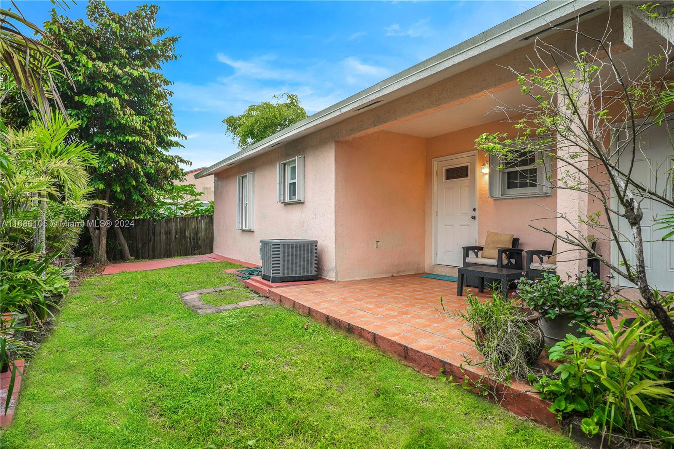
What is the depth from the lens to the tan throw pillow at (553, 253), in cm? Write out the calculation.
Edges: (555, 239), (553, 264)
Physical span across the view ≈ 33.2 cm
Span in pixels = sqrt((555 - 553)^2 + (264 - 239)^2) = 25 px
Focal length ≈ 350 px
Depth = focal length * physical span / span in pixels = 350 * 33.2 / 25 = 464.8 cm
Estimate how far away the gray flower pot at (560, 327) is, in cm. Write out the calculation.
Edges: (543, 338), (579, 326)
Physical span across the view ≈ 25.8 cm
Span in pixels = sqrt((579 - 543)^2 + (338 - 326)^2) = 38 px
Depth = focal length * physical span / span in pixels = 350 * 25.8 / 38 = 237.6 cm
